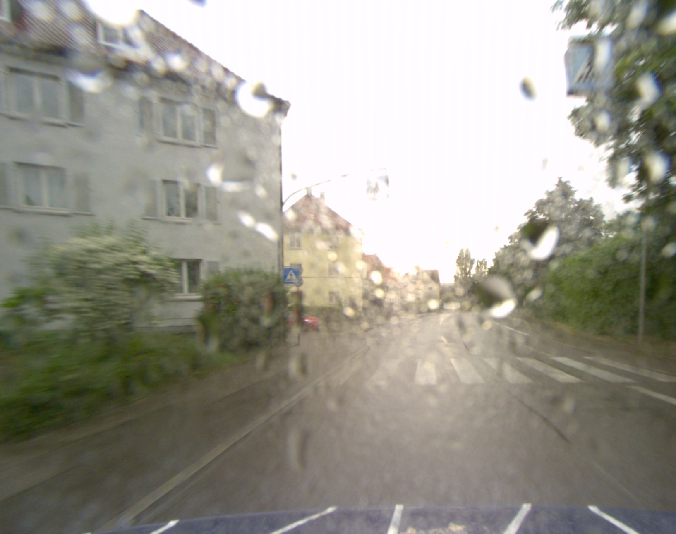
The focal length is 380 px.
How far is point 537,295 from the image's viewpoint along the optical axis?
2931cm

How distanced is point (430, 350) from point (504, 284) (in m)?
43.7

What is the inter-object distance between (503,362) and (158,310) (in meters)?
8.88

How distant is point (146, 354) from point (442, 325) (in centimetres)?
2420

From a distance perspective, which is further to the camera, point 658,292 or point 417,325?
point 417,325

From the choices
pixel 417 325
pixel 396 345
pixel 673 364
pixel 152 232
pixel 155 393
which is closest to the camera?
pixel 155 393

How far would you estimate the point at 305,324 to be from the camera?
2570 cm

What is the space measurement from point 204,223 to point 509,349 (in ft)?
40.0

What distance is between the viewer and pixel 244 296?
1133 cm

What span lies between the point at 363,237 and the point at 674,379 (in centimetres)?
3429

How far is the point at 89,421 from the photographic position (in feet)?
18.2

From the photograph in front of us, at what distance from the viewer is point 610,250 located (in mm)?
13960

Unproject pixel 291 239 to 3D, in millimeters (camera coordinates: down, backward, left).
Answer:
(-2559, -39418, 4164)

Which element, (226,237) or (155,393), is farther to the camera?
(226,237)

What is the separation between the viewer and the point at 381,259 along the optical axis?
69.2 metres

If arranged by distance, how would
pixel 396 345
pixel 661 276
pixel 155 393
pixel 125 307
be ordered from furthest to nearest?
pixel 396 345, pixel 661 276, pixel 155 393, pixel 125 307

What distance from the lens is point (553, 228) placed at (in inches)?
1169

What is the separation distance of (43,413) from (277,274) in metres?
10.9

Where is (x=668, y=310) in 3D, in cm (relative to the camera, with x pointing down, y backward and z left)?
(127, -1001, -1020)

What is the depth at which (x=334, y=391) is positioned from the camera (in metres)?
7.64

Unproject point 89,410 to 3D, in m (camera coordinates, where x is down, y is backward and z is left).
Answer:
(2.00, -5.60, 3.33)

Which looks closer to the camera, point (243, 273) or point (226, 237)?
point (243, 273)

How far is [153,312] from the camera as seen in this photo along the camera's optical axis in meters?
7.28
